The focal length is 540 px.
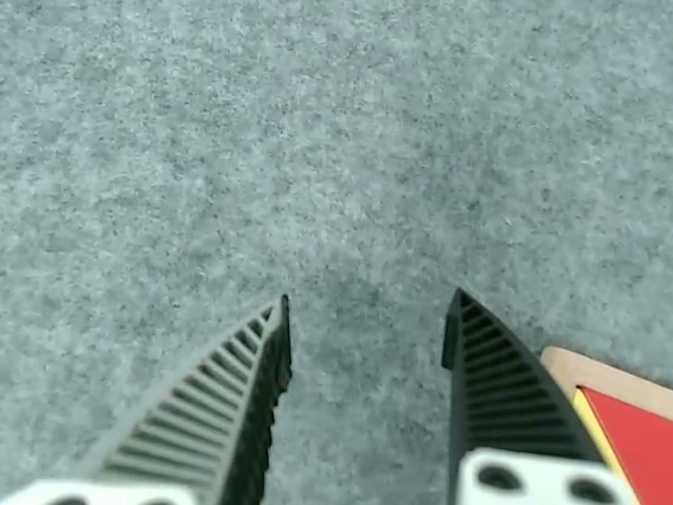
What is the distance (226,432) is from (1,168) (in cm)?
12.1

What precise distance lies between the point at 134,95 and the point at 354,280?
0.298 feet

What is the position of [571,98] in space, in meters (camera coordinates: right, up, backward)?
(0.083, 0.054, -0.190)

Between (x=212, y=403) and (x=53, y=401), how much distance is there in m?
0.082

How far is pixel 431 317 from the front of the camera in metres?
0.167

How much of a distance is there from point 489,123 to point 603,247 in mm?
56

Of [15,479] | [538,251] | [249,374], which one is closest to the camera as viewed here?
[249,374]

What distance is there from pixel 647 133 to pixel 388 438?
13.9cm

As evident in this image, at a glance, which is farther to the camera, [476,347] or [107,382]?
[107,382]

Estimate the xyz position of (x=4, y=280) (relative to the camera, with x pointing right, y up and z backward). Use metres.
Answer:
(-0.093, -0.008, -0.151)

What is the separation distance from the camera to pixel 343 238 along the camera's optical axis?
0.168 m

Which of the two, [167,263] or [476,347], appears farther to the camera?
[167,263]

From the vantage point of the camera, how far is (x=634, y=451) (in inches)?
6.25

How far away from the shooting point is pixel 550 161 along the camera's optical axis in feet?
0.603

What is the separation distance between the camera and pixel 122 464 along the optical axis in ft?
0.259

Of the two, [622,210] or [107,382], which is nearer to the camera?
[107,382]

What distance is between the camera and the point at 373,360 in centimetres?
16.3

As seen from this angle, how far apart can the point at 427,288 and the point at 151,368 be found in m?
0.085

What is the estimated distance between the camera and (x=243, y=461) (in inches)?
3.45

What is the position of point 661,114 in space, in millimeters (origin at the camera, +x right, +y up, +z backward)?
(117, 50, -193)

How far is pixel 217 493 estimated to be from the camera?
75 millimetres

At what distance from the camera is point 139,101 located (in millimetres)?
169

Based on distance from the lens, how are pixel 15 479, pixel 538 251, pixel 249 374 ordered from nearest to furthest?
pixel 249 374
pixel 15 479
pixel 538 251
